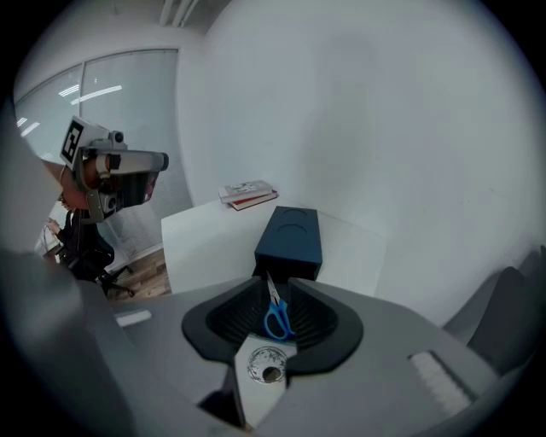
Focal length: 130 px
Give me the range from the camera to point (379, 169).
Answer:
344 mm
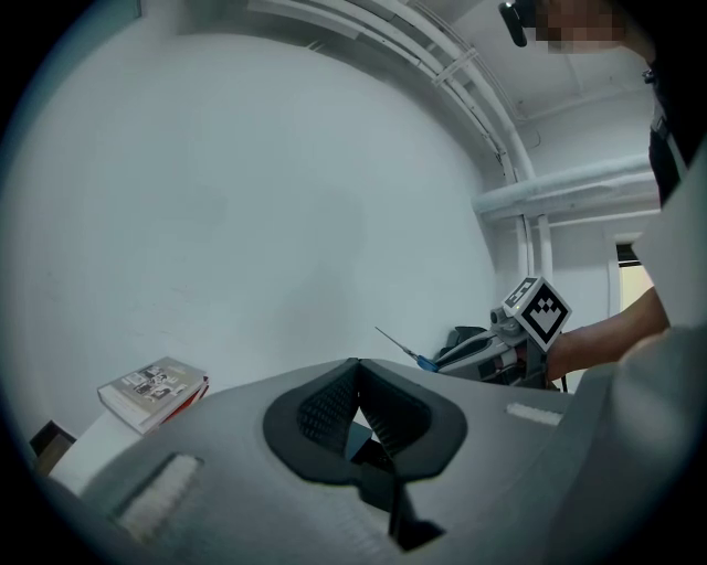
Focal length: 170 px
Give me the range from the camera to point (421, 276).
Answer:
831 mm
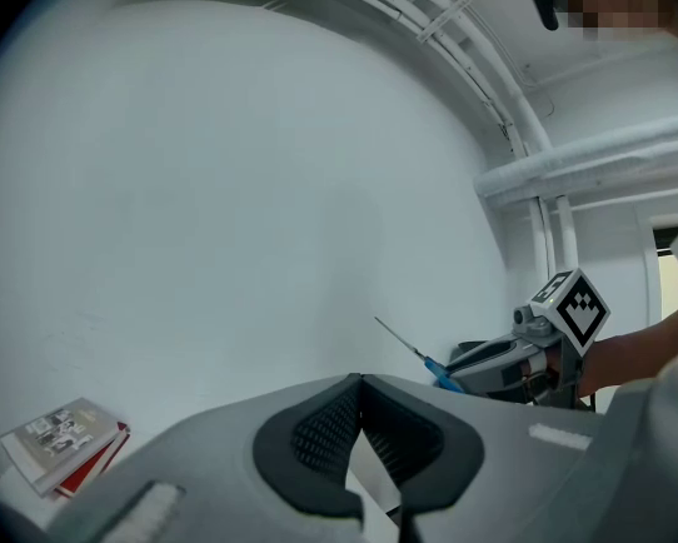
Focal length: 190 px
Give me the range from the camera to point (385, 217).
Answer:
656 mm
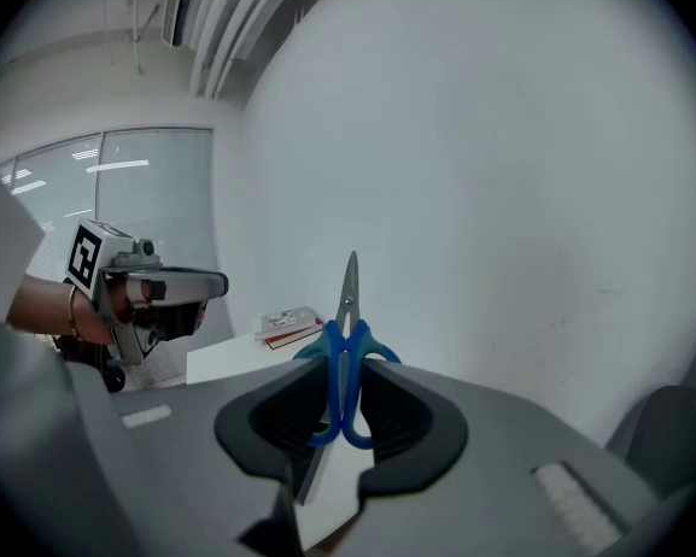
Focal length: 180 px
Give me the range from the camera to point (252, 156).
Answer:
1114 mm
